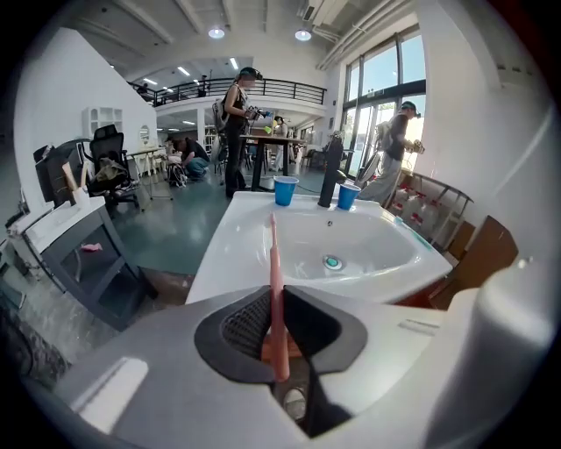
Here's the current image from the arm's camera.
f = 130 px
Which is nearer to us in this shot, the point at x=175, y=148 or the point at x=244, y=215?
the point at x=244, y=215
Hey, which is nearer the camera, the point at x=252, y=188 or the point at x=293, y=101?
the point at x=252, y=188
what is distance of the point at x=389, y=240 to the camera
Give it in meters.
~0.34 m
